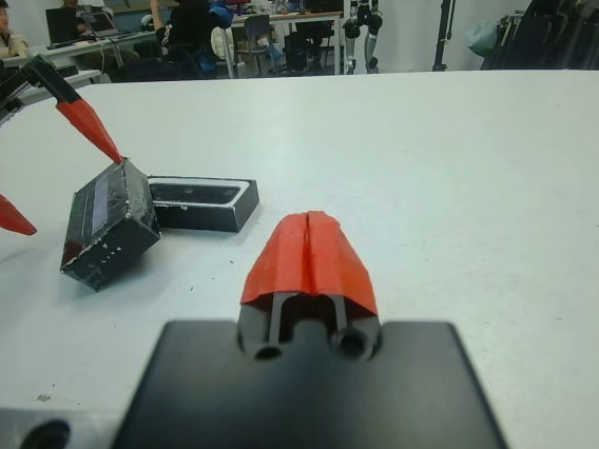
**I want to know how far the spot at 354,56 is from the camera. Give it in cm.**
I'd say 299.5 centimeters.

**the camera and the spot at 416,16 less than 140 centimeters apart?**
no

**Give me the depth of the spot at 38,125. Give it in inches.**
21.8 inches or so.

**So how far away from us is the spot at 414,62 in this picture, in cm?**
Depth: 322.6 centimeters.

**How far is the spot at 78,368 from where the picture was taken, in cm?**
15.5 centimeters from the camera.

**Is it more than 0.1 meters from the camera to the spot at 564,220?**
yes

